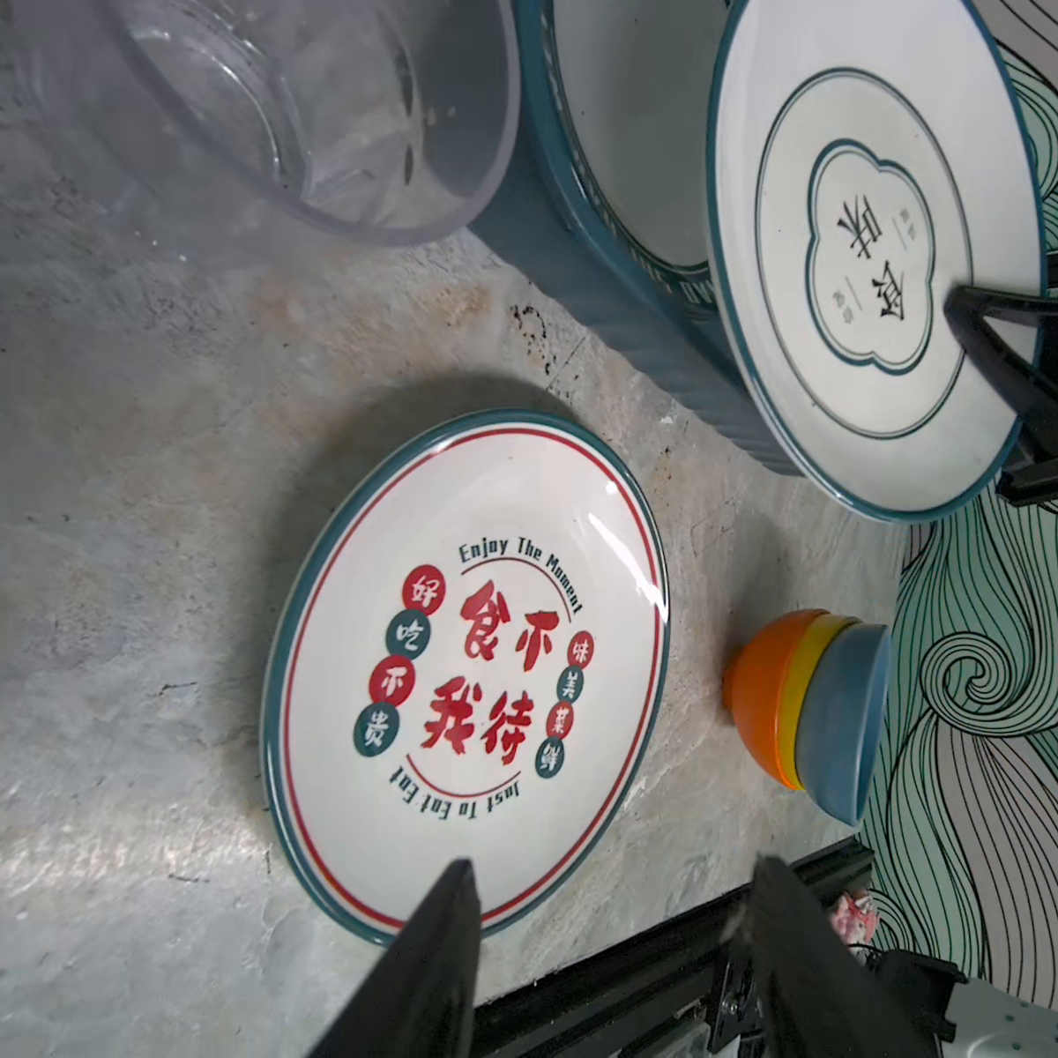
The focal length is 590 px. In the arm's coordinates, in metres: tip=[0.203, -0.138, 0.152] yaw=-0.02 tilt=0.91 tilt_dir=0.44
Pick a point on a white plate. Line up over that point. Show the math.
White plate: at (472, 641)
Going straight down, the gripper lands at: (286, 698)
Gap right in the image ≈ 0.079 m
Gap up in the image ≈ -0.003 m
Image right, in the arm's axes = (cos(yaw), sin(yaw)) = (cos(-0.02), sin(-0.02)) = (1.000, -0.020)
Image up, in the arm's axes = (-sin(yaw), cos(yaw)) = (0.020, 1.000)
Move = gap right × image right + gap up × image up = 0.079 × (1.000, -0.020) + (-0.003) × (0.020, 1.000) = (0.079, -0.005) m
Goal = tip + move = (0.203, -0.138) + (0.079, -0.005) = (0.282, -0.143) m
Length of the move = √(0.079² + (-0.005)²) = 0.079 m
Lined up already (within 0.02 m)? 0.079 ≥ 0.02, so no
